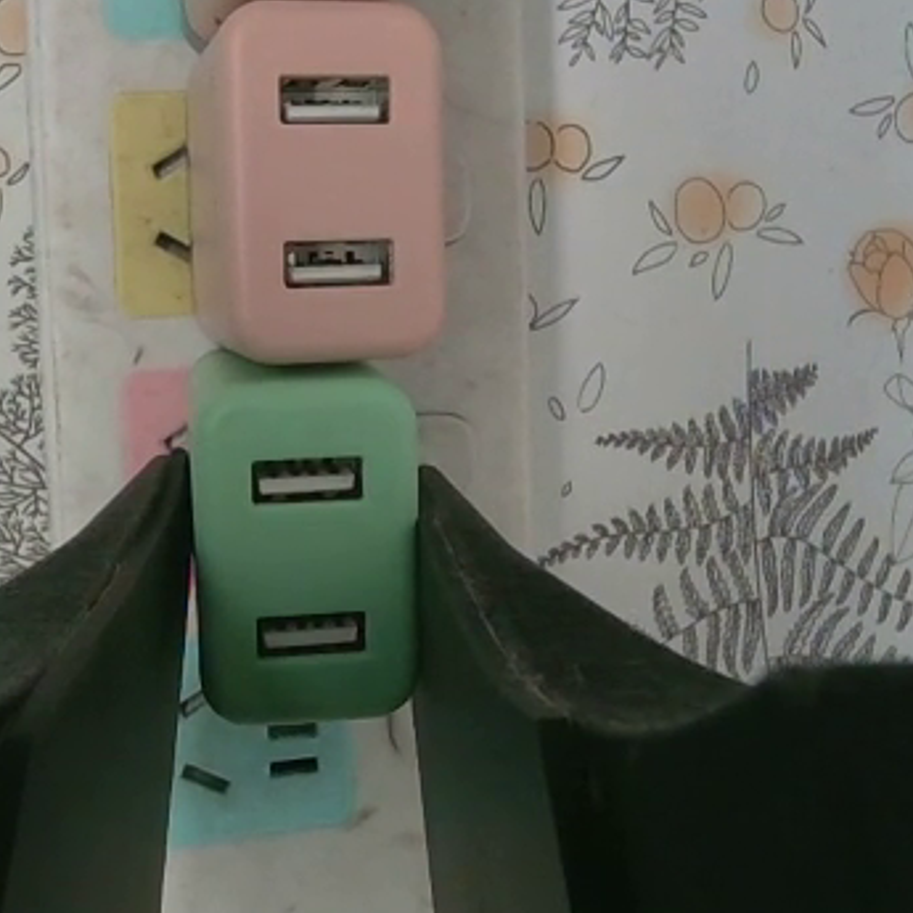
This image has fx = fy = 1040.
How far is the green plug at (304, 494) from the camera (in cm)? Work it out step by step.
Real size ≈ 4.2 cm
Endpoints: (304, 369), (304, 721)
Apparent size = 721 - 369 = 352 px
Depth = focal length * real size / apparent size = 1040 * 4.2 / 352 = 12.4 cm
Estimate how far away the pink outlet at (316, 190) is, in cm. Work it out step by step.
Real size ≈ 3.9 cm
Endpoints: (316, 3), (316, 361)
Apparent size = 361 - 3 = 358 px
Depth = focal length * real size / apparent size = 1040 * 3.9 / 358 = 11.3 cm
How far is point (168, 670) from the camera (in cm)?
11.9
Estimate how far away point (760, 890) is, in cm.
4.0
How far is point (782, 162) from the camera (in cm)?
20.7
